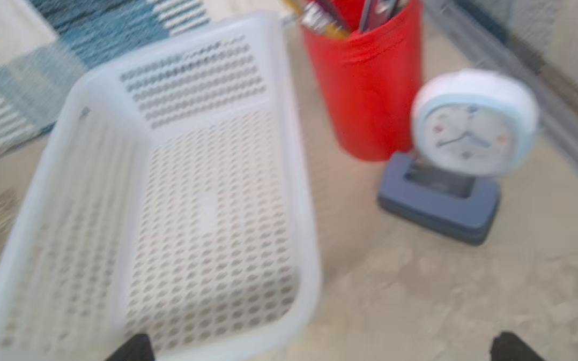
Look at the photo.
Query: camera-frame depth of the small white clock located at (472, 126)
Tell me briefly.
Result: 30.6 cm.
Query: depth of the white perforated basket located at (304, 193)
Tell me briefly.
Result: 27.8 cm.
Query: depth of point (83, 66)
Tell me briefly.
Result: 60.5 cm.
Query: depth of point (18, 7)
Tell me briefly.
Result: 52.7 cm.
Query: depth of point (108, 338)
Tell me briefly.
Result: 38.2 cm.
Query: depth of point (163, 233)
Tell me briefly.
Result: 43.9 cm.
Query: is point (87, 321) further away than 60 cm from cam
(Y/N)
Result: N
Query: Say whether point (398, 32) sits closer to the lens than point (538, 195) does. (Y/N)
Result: Y
